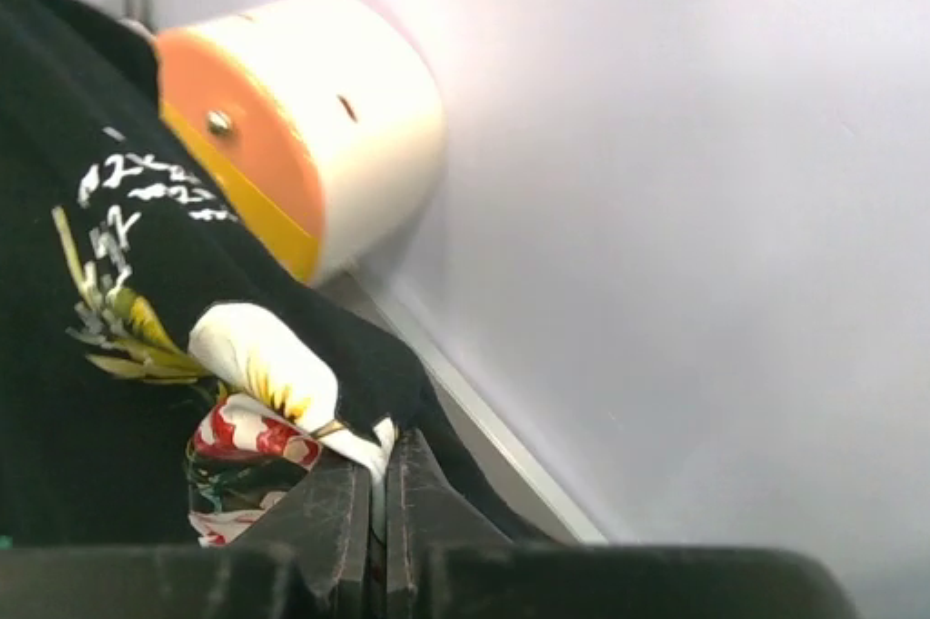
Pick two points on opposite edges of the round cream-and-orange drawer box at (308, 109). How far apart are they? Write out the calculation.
Physical span ≈ 23.5 cm
Edges: (236, 14), (398, 226)
Span in the image = √((398 - 236)² + (226 - 14)²) = 267 px
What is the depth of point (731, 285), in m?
0.509
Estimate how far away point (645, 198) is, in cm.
53.0
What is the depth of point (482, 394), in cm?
74.1
